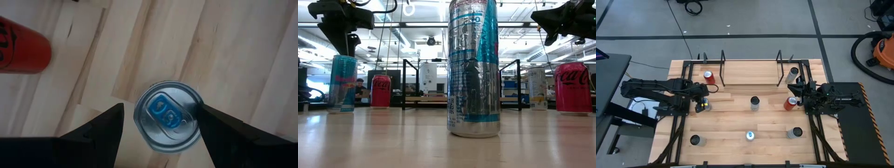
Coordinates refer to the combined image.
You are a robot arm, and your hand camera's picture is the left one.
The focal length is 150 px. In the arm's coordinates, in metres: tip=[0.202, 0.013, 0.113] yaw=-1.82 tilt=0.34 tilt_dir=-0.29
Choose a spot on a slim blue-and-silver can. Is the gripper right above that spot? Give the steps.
Slim blue-and-silver can: at (168, 116)
Going straight down, the gripper lands at: (163, 110)
Error right in the image ≈ 0.003 m
Error up in the image ≈ -0.004 m
Image right, in the arm's axes = (cos(yaw), sin(yaw)) = (cos(-1.82), sin(-1.82)) = (-0.247, -0.969)
Image up, in the arm's axes = (-sin(yaw), cos(yaw)) = (0.969, -0.247)
Move = error right · image right + error up · image up = 0.003 · (-0.247, -0.969) + (-0.004) · (0.969, -0.247) = (-0.005, -0.002) m
Target = tip + move = (0.202, 0.013) + (-0.005, -0.002) = (0.197, 0.011) m
Distance to move = √((-0.005)² + (-0.002)²) = 0.005 m
Lined up (within 0.02 m)? 0.005 < 0.02, so yes
